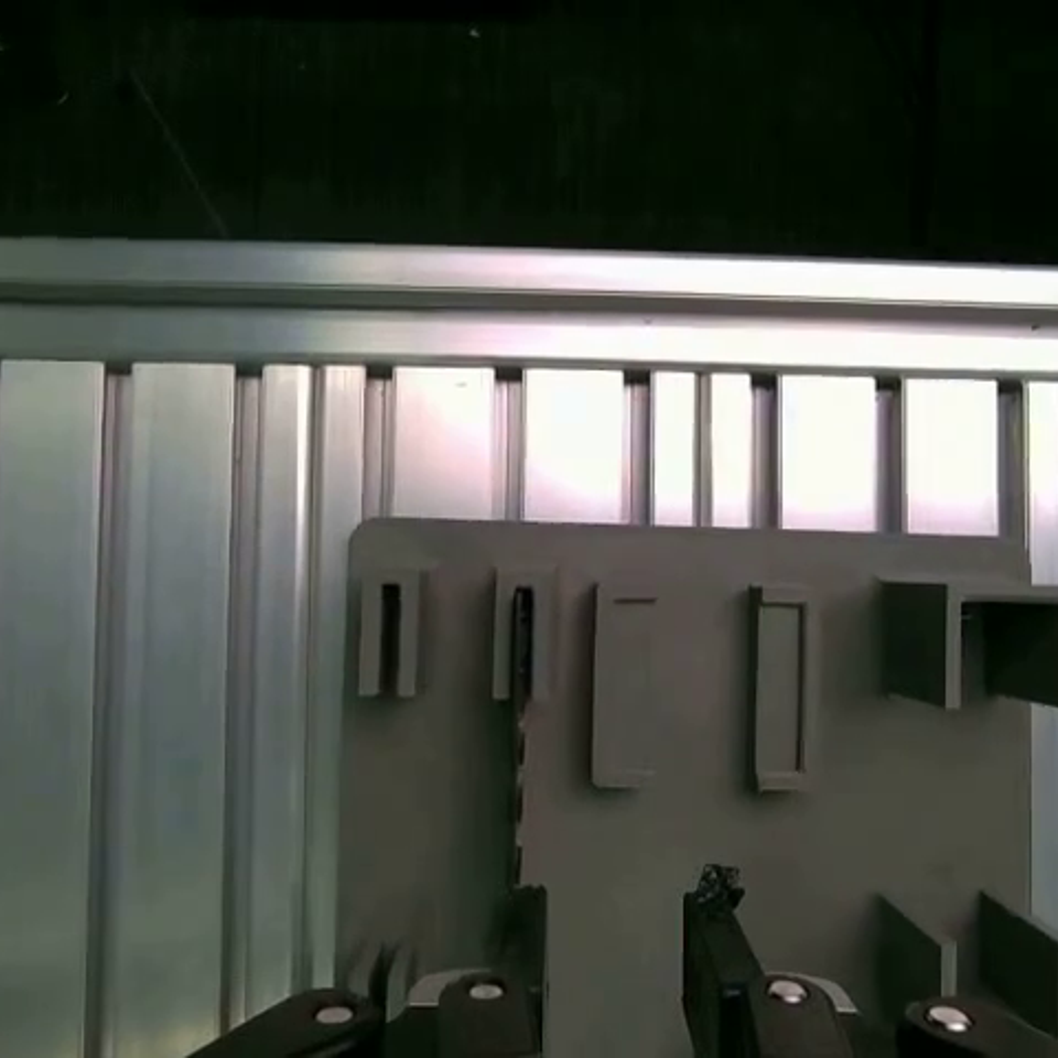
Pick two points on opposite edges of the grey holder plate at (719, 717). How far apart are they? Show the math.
True size ~ 20.6 cm
Edge pixels: (342, 784), (1027, 805)
Apparent size = sqrt((1027 - 342)**2 + (805 - 784)**2) = 685 px
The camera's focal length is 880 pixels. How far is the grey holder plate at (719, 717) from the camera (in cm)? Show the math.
Distance = focal length * true size / apparent size = 880 * 20.6 / 685 = 26.5 cm
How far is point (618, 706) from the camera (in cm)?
24.9
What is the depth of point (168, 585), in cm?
26.0
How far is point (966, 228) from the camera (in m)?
1.08
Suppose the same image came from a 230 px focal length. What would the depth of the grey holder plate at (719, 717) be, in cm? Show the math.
Distance = focal length * true size / apparent size = 230 * 20.6 / 685 = 6.9 cm
